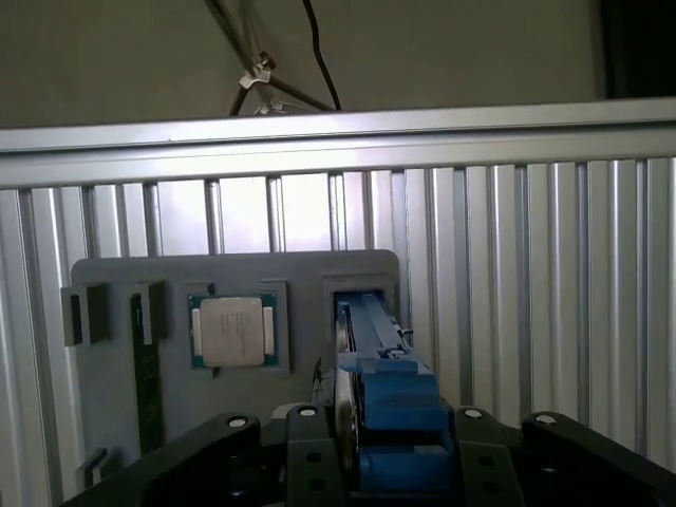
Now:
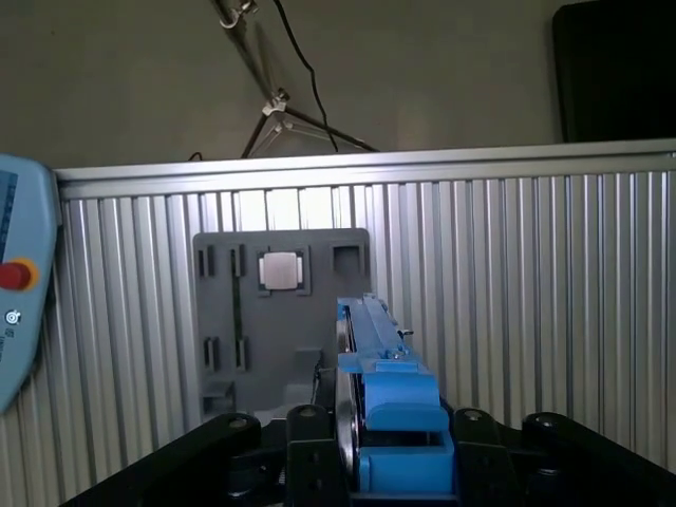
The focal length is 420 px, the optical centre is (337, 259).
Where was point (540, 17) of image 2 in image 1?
out of view
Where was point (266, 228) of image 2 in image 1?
[210, 250]
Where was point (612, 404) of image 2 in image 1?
out of view
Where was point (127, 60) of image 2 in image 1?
[81, 28]
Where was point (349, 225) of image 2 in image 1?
[361, 244]
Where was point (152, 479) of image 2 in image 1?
on the gripper
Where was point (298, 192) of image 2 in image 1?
[268, 183]
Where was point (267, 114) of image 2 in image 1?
[246, 87]
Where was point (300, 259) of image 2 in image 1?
[270, 310]
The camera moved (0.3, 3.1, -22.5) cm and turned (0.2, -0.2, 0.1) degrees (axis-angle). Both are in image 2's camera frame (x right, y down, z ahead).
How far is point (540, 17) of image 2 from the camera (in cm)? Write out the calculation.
In image 1: out of view, so can't triangulate
Estimated depth ≈ 128.9 cm
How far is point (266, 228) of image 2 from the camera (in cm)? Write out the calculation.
In image 1: (210, 250)
Lens distortion: small
Without the rotation = (210, 250) rotated by (-0.2, 0.2, -0.1) degrees = (212, 252)
Disparity in x = 212 − 266 = -54 px
Pixels from centre = 212 − 337 = -125 px
Depth = (focal length × move right − pixels from centre × move ahead) ÷ disparity = (420 × 0.3 − (-125) × (-22.5)) ÷ (-54) = (126 − 2812.5) ÷ (-54) = -2686.5 ÷ (-54) = 49.8 cm
